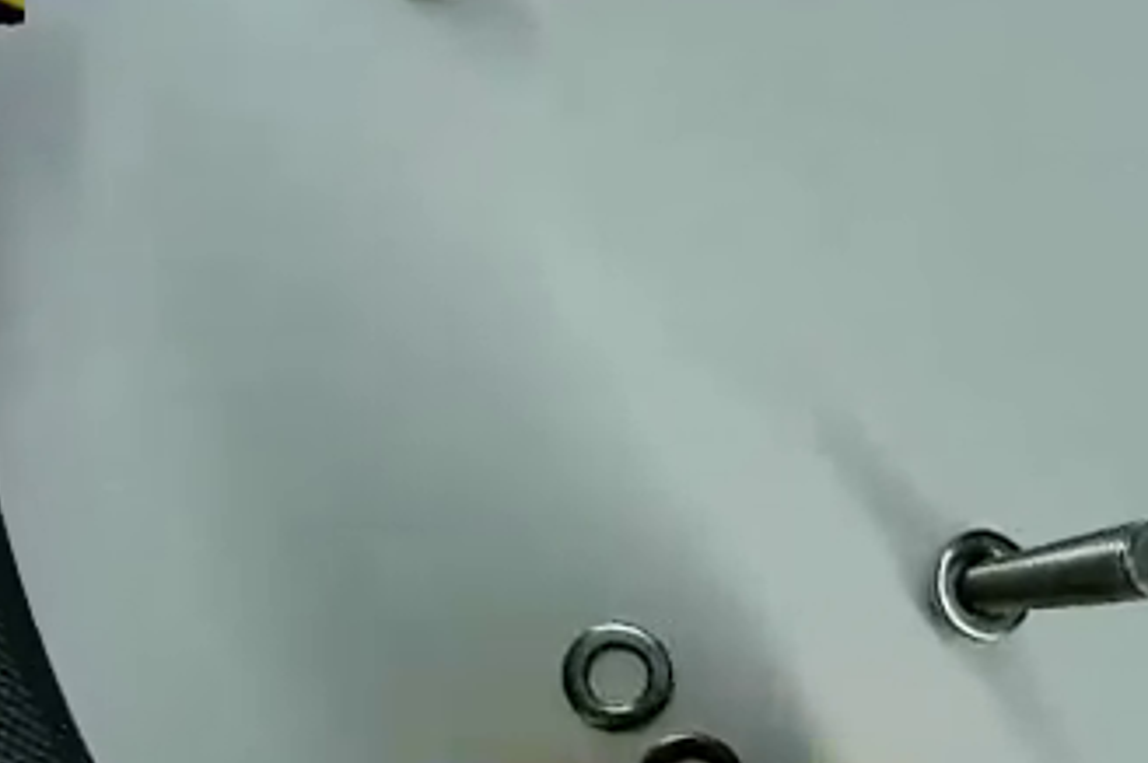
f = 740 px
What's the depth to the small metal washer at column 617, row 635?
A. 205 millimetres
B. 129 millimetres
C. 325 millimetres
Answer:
B
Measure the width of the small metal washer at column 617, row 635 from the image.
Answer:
19 millimetres
